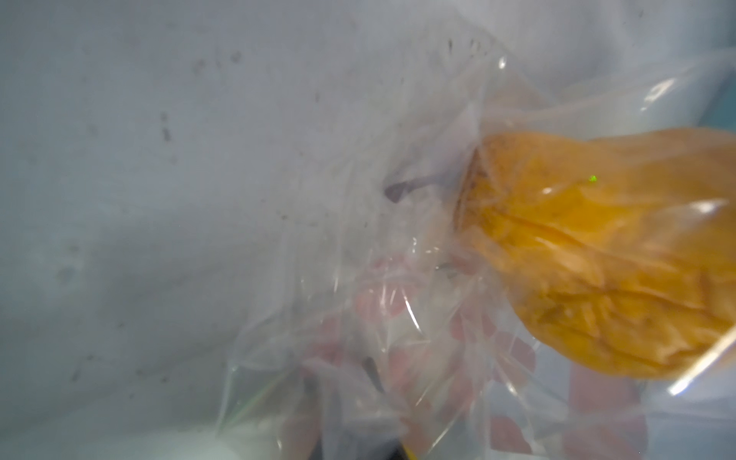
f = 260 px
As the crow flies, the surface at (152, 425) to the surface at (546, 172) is 12.4 centimeters.
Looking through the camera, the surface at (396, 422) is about 9.6 centimeters away.
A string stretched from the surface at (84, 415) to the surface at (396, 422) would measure 9.0 centimeters.
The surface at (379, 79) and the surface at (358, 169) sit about 2.1 centimeters from each other.
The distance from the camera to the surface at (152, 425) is 6.9 centimeters.
